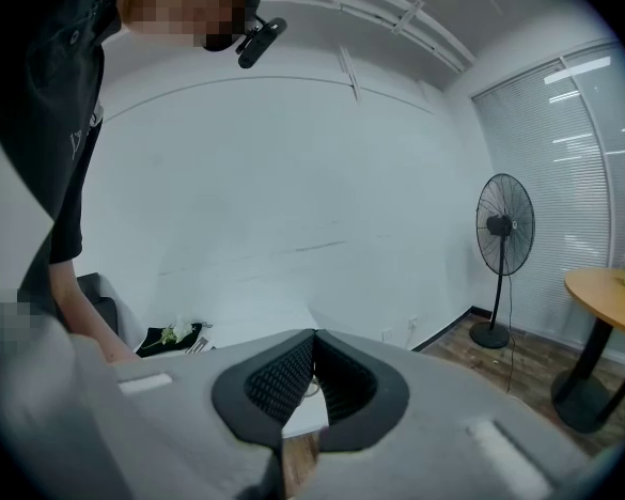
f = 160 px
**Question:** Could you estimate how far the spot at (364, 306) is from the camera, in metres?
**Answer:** Roughly 0.933 m from the viewpoint.

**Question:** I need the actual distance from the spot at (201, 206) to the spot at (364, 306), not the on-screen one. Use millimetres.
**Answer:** About 1054 mm, straight-line.

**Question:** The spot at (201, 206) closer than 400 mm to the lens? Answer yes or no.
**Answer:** no

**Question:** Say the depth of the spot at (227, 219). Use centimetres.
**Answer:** Around 72.3 cm.

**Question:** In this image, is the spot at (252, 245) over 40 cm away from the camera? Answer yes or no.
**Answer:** yes

